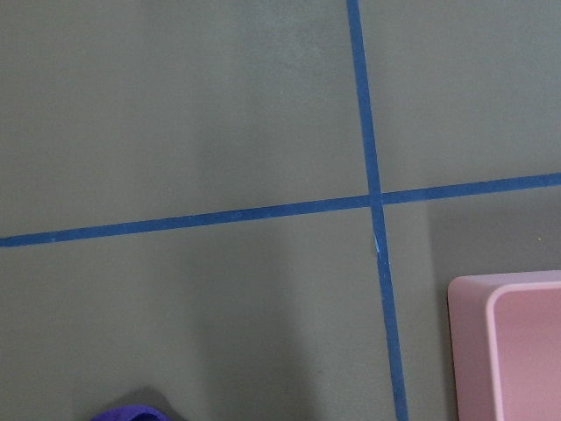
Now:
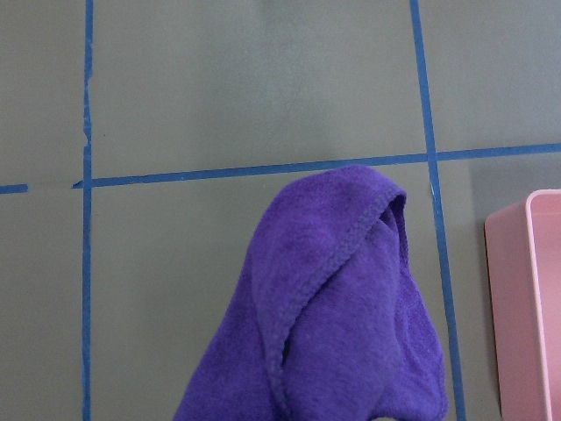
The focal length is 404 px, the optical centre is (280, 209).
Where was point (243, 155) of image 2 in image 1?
[127, 207]
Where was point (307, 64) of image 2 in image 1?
[205, 78]
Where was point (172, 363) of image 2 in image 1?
out of view
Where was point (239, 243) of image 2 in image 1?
[128, 322]
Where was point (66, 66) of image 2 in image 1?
out of view
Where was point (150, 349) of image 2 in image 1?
out of view
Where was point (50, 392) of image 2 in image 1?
out of view
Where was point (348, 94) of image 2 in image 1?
[261, 117]
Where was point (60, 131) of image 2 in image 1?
out of view
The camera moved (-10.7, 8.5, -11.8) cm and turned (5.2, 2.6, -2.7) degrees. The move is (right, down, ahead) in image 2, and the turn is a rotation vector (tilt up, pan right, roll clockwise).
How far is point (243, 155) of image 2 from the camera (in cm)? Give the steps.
Match in image 1: (127, 207)
Lens distortion: small
Without the rotation = (127, 207) rotated by (-5.2, -2.6, 2.7) degrees = (105, 236)
Parallax in x = 105 - 243 = -138 px
Pixels from centre = 105 - 280 = -175 px
Depth = (focal length * move right - pixels from centre * move ahead) / parallax = (404 * (-10.7) - (-175) * (-11.8)) / (-138) = (-4322.8 - 2065) / (-138) = -6387.8 / (-138) = 46.3 cm
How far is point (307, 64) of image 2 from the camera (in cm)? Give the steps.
Match in image 1: (205, 78)
Lens distortion: small
Without the rotation = (205, 78) rotated by (-5.2, -2.6, 2.7) degrees = (193, 113)
Parallax in x = 193 - 307 = -114 px
Pixels from centre = 193 - 280 = -87 px
Depth = (focal length * move right - pixels from centre * move ahead) / parallax = (404 * (-10.7) - (-87) * (-11.8)) / (-114) = (-4322.8 - 1026.6) / (-114) = -5349.4 / (-114) = 46.9 cm
